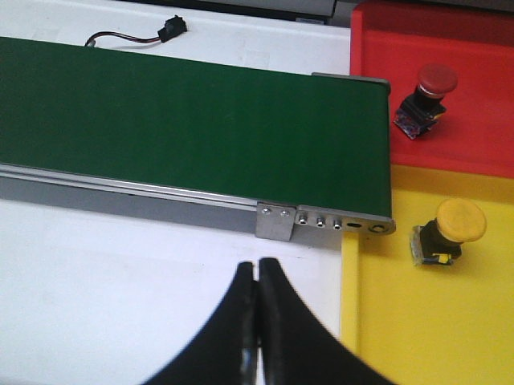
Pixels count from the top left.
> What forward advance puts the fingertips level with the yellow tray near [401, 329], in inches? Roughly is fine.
Around 7 in.
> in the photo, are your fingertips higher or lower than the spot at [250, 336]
Higher.
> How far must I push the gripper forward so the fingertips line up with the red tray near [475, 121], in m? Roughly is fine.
Around 0.35 m.
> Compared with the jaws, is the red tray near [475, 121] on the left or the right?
Right.
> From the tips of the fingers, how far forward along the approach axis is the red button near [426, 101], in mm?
Around 302 mm.
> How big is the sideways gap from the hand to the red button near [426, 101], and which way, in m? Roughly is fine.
Right 0.17 m.
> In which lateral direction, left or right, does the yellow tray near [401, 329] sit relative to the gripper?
Right.
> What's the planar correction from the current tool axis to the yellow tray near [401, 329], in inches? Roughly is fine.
Right 5 in and down 6 in.
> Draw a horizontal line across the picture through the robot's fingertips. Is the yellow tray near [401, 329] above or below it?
Below.
